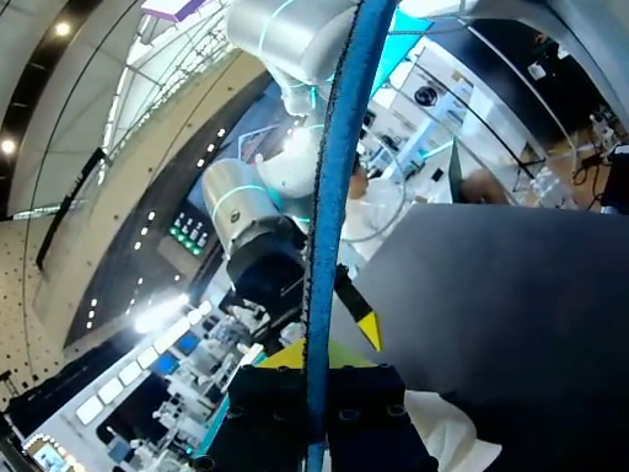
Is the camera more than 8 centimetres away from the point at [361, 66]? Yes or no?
no
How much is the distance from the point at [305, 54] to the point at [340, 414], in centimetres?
approximately 34 centimetres
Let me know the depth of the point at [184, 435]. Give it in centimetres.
approximately 329 centimetres
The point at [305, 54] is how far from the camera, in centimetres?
approximately 27 centimetres
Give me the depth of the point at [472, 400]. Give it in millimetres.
approximately 208 millimetres
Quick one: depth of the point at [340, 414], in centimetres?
approximately 6 centimetres
